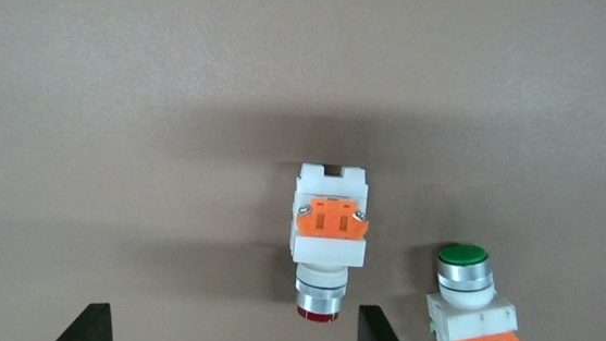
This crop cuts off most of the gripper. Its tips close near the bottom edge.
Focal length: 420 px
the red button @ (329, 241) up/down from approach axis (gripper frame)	Up 2.0 centimeters
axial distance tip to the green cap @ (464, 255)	6.9 centimeters
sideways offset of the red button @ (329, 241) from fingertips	Right 4.5 centimeters
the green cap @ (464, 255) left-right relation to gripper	Right
